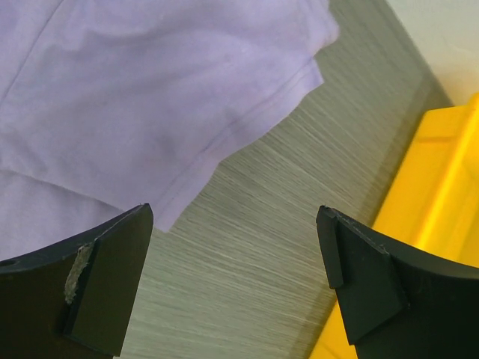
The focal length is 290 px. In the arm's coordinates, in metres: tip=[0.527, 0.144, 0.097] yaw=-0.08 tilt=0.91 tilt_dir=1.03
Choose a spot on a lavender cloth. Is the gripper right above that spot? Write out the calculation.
Lavender cloth: at (129, 96)
Spot straight below the gripper: (184, 195)
Offset right in the image: about -0.038 m
Offset up in the image: about 0.067 m
Image right, in the arm's axes = (cos(yaw), sin(yaw)) = (cos(-0.08), sin(-0.08)) = (0.997, -0.080)
Image up, in the arm's axes = (-sin(yaw), cos(yaw)) = (0.080, 0.997)
Move = offset right * image right + offset up * image up = -0.038 * (0.997, -0.080) + 0.067 * (0.080, 0.997) = (-0.033, 0.070) m
New position = tip + move = (0.527, 0.144) + (-0.033, 0.070) = (0.494, 0.214) m
Distance to move = sqrt((-0.033)^2 + 0.070^2) = 0.077 m
Lined up (within 0.02 m)? 0.077 >= 0.02, so no
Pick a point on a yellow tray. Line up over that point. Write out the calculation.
Yellow tray: at (429, 209)
Spot straight below the gripper: (184, 195)
Offset right in the image: about 0.222 m
Offset up in the image: about -0.019 m
Image right, in the arm's axes = (cos(yaw), sin(yaw)) = (cos(-0.08), sin(-0.08)) = (0.997, -0.080)
Image up, in the arm's axes = (-sin(yaw), cos(yaw)) = (0.080, 0.997)
Move = offset right * image right + offset up * image up = 0.222 * (0.997, -0.080) + (-0.019) * (0.080, 0.997) = (0.220, -0.037) m
New position = tip + move = (0.527, 0.144) + (0.220, -0.037) = (0.747, 0.107) m
Distance to move = sqrt(0.220^2 + (-0.037)^2) = 0.223 m
Lined up already (within 0.02 m)? 0.223 >= 0.02, so no
